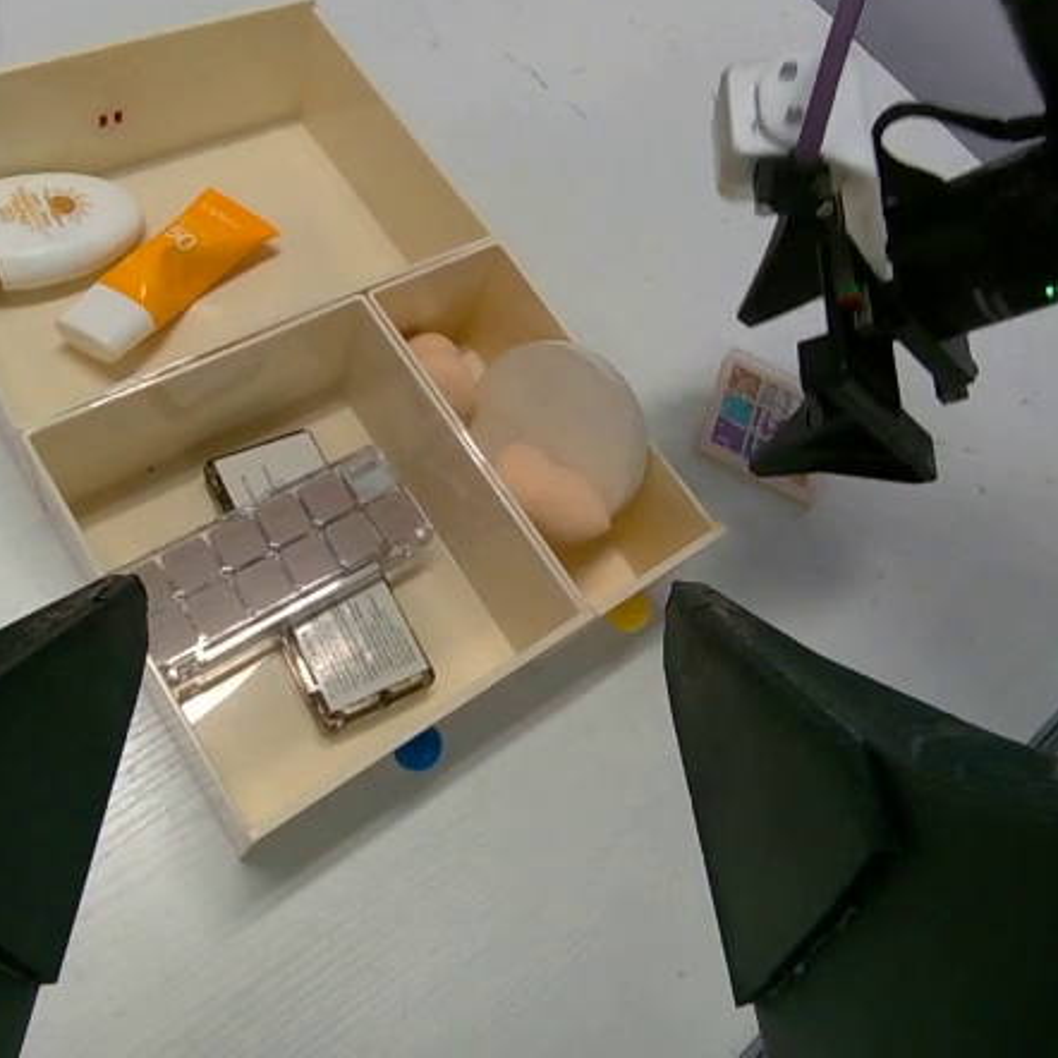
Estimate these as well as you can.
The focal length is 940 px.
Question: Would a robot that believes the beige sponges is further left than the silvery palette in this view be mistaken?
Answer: Yes.

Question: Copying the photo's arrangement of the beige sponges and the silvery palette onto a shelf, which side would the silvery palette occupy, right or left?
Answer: Left.

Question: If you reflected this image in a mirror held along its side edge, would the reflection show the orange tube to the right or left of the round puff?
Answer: Right.

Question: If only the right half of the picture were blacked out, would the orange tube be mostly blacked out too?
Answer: No.

